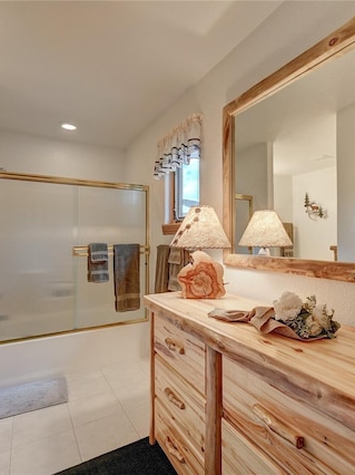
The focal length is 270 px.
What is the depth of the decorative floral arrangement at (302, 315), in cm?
89.3
